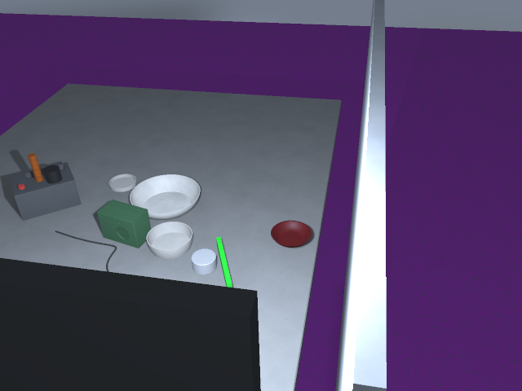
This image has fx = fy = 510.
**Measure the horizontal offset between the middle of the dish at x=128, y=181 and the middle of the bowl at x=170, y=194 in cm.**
16.0

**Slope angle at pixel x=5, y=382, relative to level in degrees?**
90

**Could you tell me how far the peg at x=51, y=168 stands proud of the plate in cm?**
2.9

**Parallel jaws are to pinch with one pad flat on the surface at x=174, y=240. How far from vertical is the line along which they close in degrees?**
0

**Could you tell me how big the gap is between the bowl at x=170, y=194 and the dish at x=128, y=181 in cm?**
5.5

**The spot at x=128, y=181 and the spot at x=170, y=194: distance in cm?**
13.3

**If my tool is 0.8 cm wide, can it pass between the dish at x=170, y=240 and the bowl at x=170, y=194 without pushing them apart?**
yes

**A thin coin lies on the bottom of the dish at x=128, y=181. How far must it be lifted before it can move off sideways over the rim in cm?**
0.8

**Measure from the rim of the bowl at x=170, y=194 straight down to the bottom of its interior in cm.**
3.3

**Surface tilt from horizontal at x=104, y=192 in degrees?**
0

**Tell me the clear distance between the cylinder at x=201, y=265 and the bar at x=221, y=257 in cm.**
0.8

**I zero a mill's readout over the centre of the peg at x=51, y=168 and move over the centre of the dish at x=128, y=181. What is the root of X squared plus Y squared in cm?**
14.9

